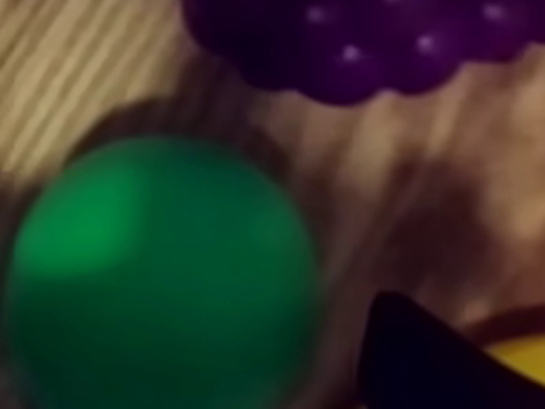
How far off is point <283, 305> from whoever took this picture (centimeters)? 11.9 centimeters or so.
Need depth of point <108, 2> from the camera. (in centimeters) I'd say 14.6 centimeters.
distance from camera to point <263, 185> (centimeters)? 12.4 centimeters, roughly.
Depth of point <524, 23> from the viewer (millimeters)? About 126 millimeters.
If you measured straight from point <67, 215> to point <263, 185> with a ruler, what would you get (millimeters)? I get 35 millimeters.
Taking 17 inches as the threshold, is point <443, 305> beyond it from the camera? nope
